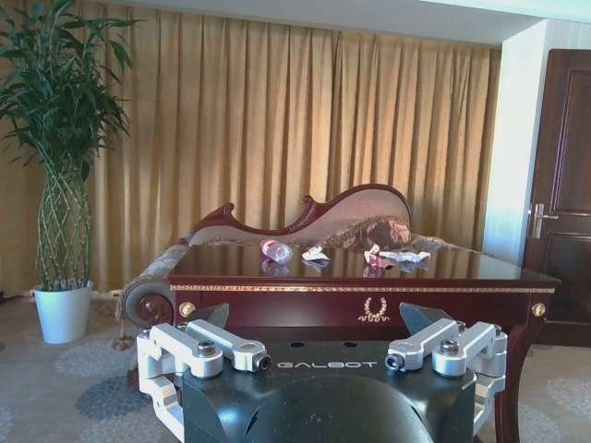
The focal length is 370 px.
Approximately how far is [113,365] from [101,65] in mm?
1995

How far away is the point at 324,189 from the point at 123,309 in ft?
6.362

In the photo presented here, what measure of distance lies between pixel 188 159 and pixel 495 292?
2.537m

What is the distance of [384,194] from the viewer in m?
2.713

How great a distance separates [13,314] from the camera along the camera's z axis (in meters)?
2.672

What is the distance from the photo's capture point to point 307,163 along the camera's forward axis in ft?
10.425

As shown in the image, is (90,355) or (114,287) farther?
(114,287)

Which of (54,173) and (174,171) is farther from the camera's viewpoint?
(174,171)

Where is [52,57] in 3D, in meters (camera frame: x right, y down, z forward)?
(-1.435, -0.986, 2.115)

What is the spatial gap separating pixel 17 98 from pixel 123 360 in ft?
5.241

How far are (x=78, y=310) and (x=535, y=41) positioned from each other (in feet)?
11.808

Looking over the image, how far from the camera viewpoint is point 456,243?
3.458 meters

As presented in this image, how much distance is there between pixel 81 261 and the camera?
2.451 m

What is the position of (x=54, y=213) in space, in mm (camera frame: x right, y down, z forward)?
(-1486, -74, 2207)

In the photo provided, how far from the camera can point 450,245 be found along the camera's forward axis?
7.402 ft

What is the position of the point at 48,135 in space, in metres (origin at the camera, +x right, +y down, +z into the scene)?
(-1.464, -0.534, 2.126)

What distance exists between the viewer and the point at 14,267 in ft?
9.467

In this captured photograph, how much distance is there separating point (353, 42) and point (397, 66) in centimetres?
45.0

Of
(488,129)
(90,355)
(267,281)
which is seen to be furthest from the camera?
(488,129)

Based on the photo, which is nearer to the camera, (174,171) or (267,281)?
(267,281)

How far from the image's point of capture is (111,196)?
295.5 cm

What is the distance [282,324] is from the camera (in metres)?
1.049

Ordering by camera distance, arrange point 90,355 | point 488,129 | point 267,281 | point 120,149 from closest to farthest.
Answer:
point 267,281 < point 90,355 < point 120,149 < point 488,129
